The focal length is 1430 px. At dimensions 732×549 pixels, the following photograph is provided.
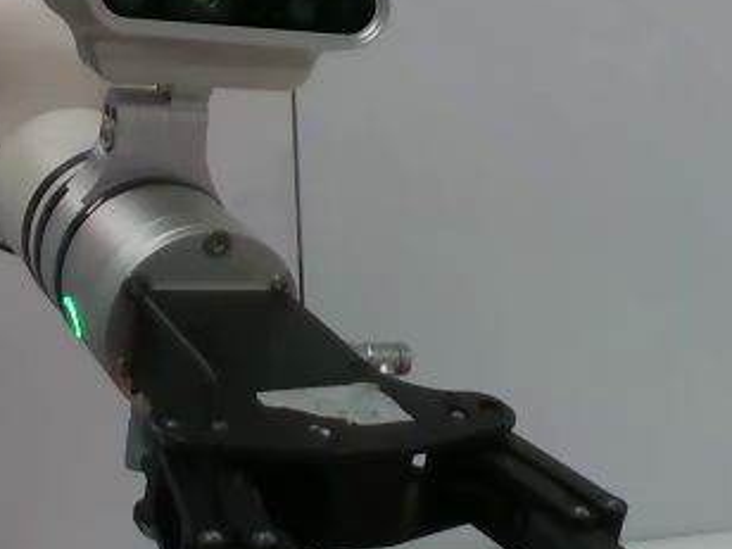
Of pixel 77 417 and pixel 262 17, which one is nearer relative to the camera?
pixel 262 17

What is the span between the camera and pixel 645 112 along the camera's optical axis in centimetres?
96.8

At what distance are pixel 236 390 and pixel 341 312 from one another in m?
0.567

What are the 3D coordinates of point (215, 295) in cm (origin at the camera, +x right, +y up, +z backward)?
(-4.6, -0.7, -43.8)

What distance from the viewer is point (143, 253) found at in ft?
1.439

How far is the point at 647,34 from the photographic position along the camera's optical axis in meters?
0.957

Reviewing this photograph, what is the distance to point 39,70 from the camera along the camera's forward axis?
20.95 inches

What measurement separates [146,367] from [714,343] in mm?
671

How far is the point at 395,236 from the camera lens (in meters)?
0.943

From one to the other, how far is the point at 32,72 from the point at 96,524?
477 mm

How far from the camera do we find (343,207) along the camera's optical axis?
931mm

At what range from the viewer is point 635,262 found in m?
0.990

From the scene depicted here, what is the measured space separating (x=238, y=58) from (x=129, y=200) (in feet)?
0.191

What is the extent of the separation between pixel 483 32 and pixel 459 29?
16 millimetres

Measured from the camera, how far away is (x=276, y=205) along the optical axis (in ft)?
3.021

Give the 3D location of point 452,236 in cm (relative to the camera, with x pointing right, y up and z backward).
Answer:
(5.8, 2.5, -95.3)

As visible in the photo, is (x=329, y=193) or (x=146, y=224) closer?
(x=146, y=224)

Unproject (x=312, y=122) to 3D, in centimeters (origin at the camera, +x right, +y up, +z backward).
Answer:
(-3.4, 9.6, -91.5)

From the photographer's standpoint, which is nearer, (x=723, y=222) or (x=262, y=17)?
(x=262, y=17)

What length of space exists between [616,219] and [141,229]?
1.912 feet

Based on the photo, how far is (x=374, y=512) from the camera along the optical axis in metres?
0.360
